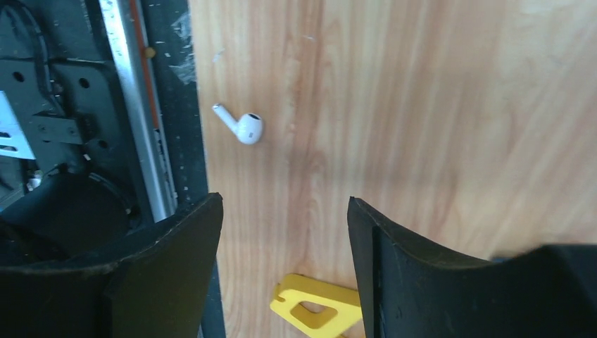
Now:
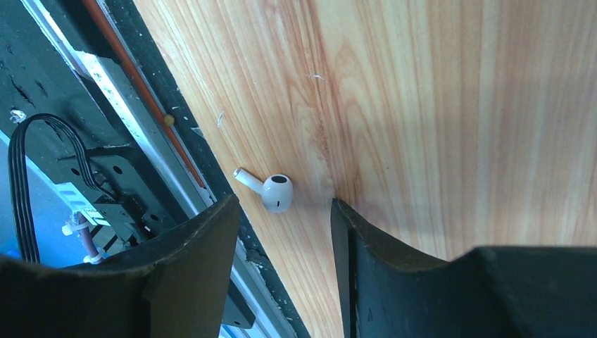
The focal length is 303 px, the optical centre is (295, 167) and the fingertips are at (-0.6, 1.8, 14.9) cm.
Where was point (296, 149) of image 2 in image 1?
[274, 94]
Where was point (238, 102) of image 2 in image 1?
[240, 44]
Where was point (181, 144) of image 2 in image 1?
[151, 80]
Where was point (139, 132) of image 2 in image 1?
[124, 52]
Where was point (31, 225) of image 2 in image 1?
out of view
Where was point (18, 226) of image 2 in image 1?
out of view
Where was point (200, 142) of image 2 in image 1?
[173, 81]
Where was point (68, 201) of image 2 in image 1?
out of view
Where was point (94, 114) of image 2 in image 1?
[76, 20]
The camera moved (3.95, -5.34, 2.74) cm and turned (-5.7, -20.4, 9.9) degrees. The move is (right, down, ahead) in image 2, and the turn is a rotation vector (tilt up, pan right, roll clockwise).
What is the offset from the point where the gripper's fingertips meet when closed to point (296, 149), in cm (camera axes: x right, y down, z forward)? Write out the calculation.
Match in image 1: (274, 94)
Lens distortion: small
Corrected for the turn = (274, 94) rotated by (5.7, 20.4, -9.9) degrees = (369, 53)
Shift in y = 53 - 149 = -96 px
Pixels from centre = 53 - 167 = -114 px
Depth = (focal length * move down - pixels from centre * move ahead) / shift = (303 * (-5.34) - (-114) * 2.74) / (-96) = (-1618.02 - (-312.36)) / (-96) = -1305.66 / (-96) = 13.6 cm
Right of the camera = (x - centre x) * depth / focal length = (296 - 295) * 13.6 / 303 = 0.0 cm
Down from the camera = (y - centre y) * depth / focal length = (149 - 167) * 13.6 / 303 = -0.8 cm
From the fingertips = (right, down, depth) - fingertips = (0.0, -0.8, 13.6) - (-0.6, 1.8, 14.9) = (0.6, -2.6, -1.3) cm
If I closed now, would that point be between the fingertips? no
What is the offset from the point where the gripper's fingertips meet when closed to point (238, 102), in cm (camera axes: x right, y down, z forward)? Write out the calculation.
Match in image 1: (240, 44)
Lens distortion: small
Corrected for the turn = (240, 44) rotated by (5.7, 20.4, -9.9) degrees = (325, 12)
Shift in y = 12 - 102 = -90 px
Pixels from centre = 12 - 167 = -155 px
Depth = (focal length * move down - pixels from centre * move ahead) / shift = (303 * (-5.34) - (-155) * 2.74) / (-90) = (-1618.02 - (-424.7)) / (-90) = -1193.32 / (-90) = 13.3 cm
Right of the camera = (x - centre x) * depth / focal length = (238 - 295) * 13.3 / 303 = -2.5 cm
Down from the camera = (y - centre y) * depth / focal length = (102 - 167) * 13.3 / 303 = -2.9 cm
From the fingertips = (right, down, depth) - fingertips = (-2.5, -2.9, 13.3) - (-0.6, 1.8, 14.9) = (-1.9, -4.7, -1.6) cm
If I closed now, would that point be between the fingertips? no
